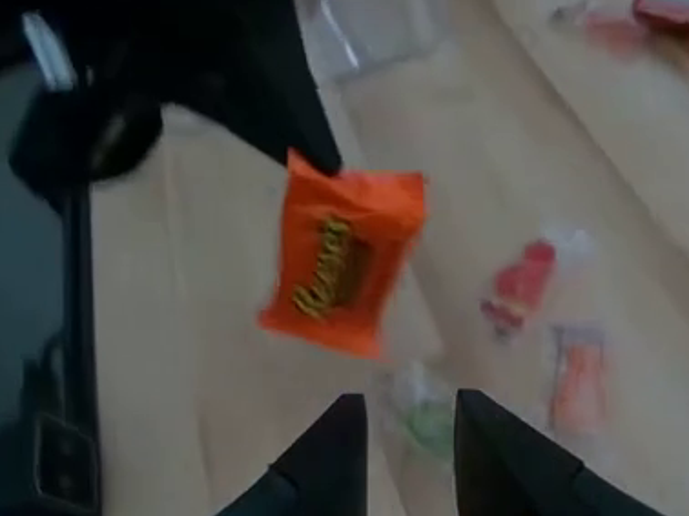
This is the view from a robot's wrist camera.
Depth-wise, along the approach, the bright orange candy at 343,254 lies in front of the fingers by 112 mm.
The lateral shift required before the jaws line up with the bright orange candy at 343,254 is 9 mm to the left.
